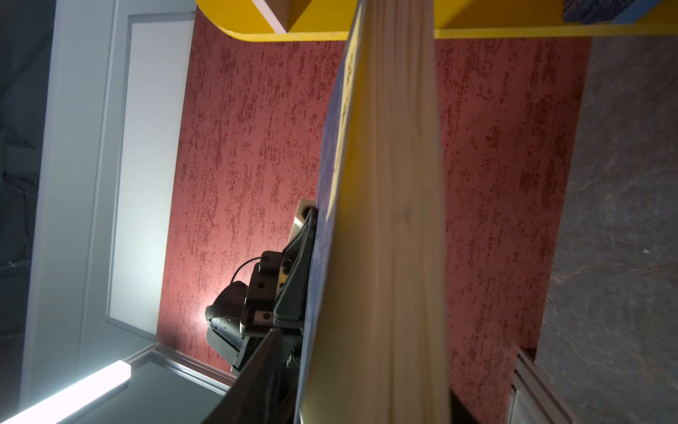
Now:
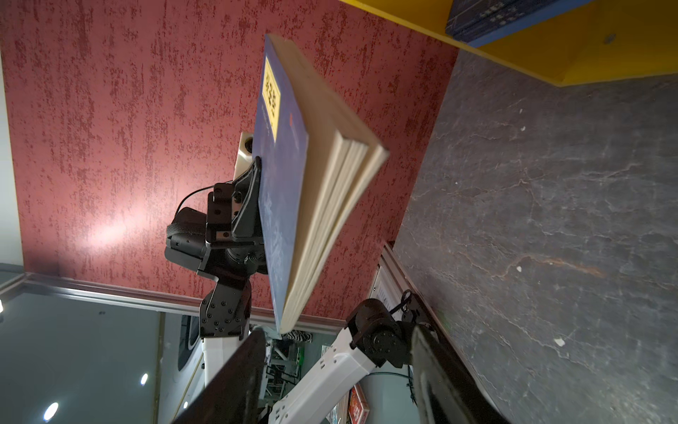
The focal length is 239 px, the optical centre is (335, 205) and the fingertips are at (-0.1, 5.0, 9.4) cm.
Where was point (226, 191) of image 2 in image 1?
[275, 260]
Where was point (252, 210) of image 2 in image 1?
[301, 281]
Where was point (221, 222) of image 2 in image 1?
[263, 298]
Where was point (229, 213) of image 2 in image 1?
[274, 287]
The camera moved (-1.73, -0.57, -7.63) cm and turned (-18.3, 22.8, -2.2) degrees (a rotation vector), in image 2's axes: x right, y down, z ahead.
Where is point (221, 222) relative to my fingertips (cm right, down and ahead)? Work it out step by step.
Match in image 1: (263, 298)
Lens distortion: small
Corrected for the turn = (263, 298) rotated by (18.3, -22.8, 2.2) degrees = (146, 223)
Parallax in x = 146 - 221 = -75 px
Pixels from centre = 146 - 335 = -189 px
Depth = (focal length × move right - pixels from centre × move ahead) / parallax = (239 × (-1.73) - (-189) × (-7.63)) / (-75) = (-413.47 - 1442.07) / (-75) = -1855.54 / (-75) = 24.7 cm
Right of the camera ≈ -11.8 cm
Down from the camera ≈ 1.6 cm
Offset = (right, down, depth) - fingertips = (-11.8, 1.6, 24.7) - (-0.1, 5.0, 9.4) = (-11.7, -3.4, 15.3) cm
Would closing now pinch that exact spot? no
